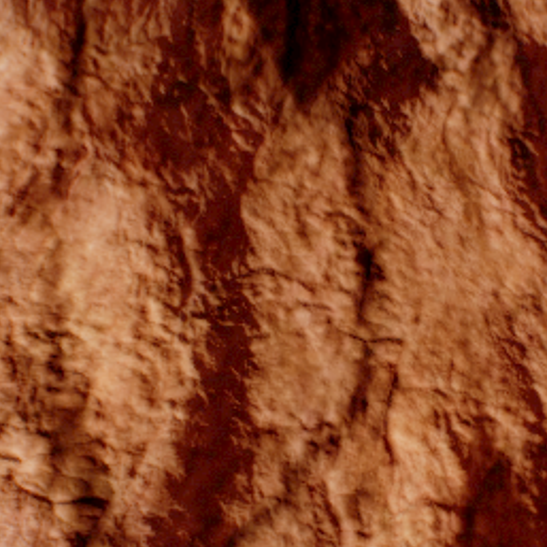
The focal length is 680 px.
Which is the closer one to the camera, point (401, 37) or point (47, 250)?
point (47, 250)

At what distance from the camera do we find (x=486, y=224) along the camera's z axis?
253cm

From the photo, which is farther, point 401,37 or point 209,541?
point 401,37

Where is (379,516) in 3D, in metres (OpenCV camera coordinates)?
(0.31, 0.70, 1.87)

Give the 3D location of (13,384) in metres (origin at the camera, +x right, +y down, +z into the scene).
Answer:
(-0.65, 0.30, 1.86)

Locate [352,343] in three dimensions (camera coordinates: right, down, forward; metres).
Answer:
(0.26, 0.23, 2.14)

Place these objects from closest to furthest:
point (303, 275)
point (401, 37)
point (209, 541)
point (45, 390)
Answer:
point (209, 541) < point (45, 390) < point (303, 275) < point (401, 37)

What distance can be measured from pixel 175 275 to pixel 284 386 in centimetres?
46

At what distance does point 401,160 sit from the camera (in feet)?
8.37

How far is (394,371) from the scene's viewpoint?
2128 millimetres

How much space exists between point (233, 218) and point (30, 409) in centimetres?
83

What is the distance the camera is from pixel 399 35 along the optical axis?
278 cm

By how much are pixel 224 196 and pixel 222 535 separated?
3.45ft

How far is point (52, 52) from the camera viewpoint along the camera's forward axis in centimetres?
227

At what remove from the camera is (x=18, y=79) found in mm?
2216

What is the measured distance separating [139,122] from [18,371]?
0.86 metres

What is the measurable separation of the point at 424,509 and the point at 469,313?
0.73 metres

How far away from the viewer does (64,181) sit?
84.1 inches

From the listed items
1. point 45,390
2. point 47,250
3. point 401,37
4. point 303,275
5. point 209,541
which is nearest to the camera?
point 209,541

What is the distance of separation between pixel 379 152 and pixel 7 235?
1.27 meters

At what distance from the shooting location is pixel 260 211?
2.28 meters

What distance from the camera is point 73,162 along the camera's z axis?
7.09ft
